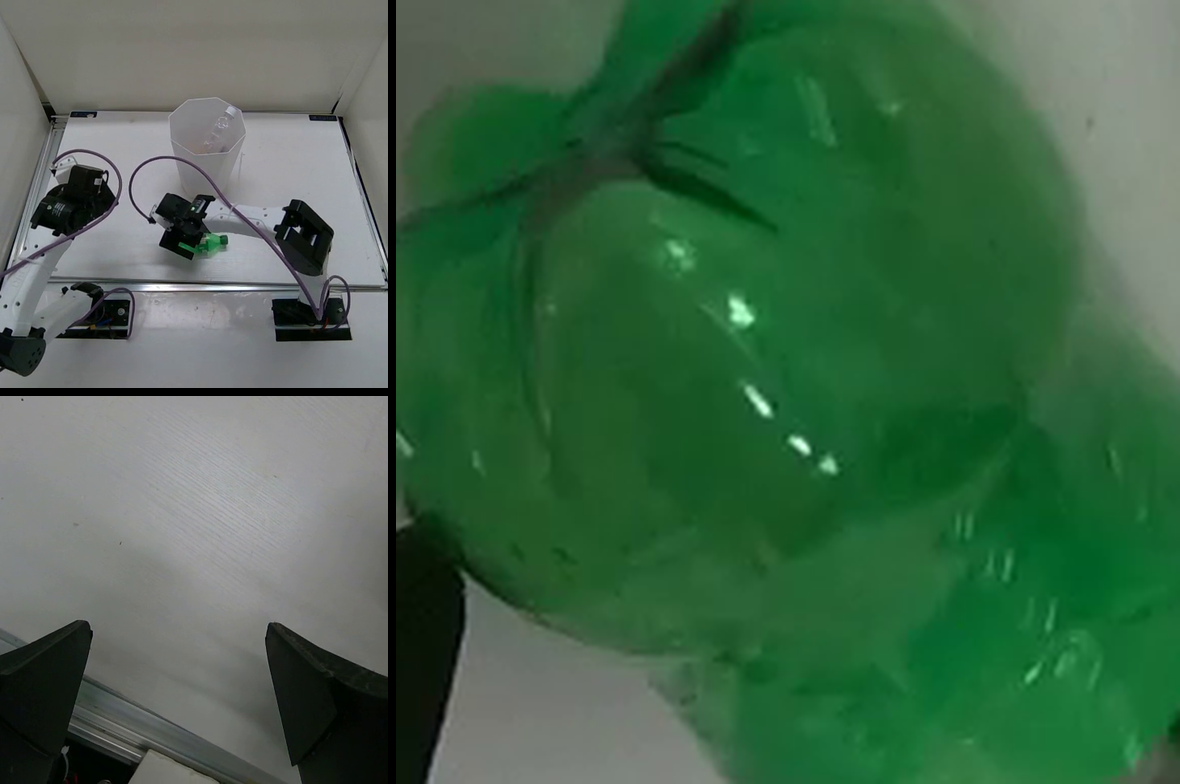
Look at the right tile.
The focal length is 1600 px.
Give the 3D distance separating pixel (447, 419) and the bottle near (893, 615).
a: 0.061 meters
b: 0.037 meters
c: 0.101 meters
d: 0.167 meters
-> b
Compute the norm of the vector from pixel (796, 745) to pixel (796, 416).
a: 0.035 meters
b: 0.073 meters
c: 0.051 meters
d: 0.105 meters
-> a
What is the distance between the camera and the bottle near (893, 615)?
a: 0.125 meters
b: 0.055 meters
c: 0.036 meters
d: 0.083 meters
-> a
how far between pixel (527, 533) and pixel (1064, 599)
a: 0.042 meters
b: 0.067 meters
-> a
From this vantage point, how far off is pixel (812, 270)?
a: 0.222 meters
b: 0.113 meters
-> b
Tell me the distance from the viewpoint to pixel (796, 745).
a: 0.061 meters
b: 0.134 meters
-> b
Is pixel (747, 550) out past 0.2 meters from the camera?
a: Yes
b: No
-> b
